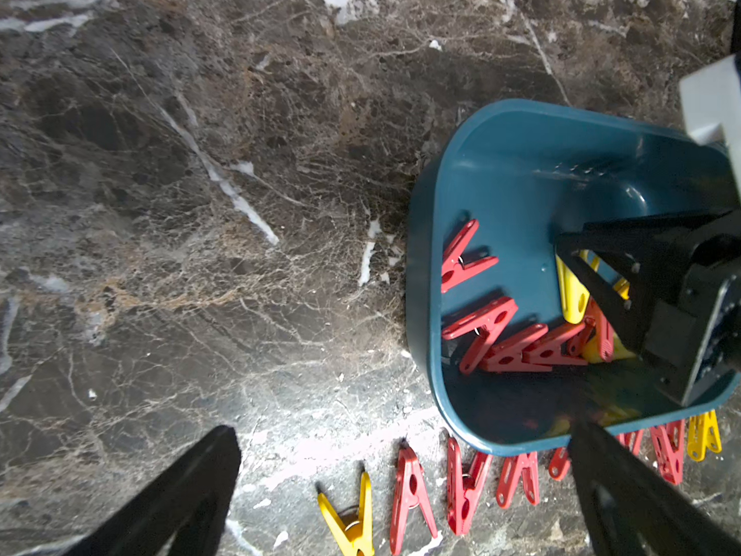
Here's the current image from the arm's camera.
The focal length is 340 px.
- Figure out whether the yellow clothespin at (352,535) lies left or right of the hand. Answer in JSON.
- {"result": "left"}
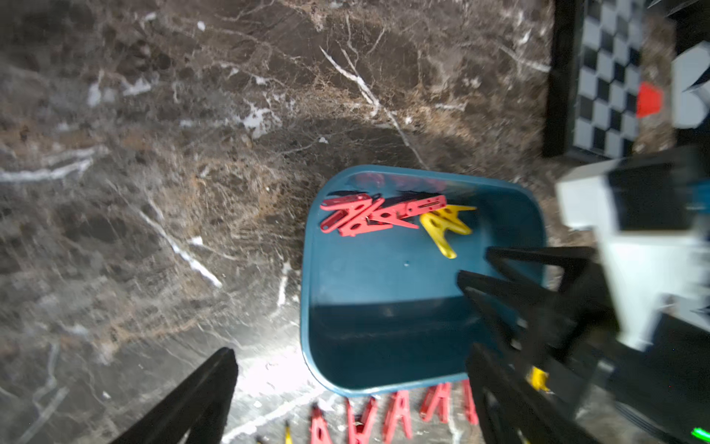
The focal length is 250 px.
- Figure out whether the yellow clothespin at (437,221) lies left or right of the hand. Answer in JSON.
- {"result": "right"}
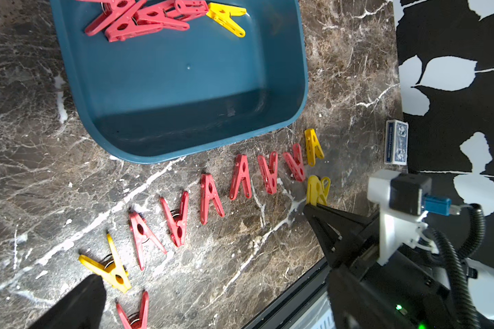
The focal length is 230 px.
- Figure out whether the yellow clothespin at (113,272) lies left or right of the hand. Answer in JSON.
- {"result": "left"}
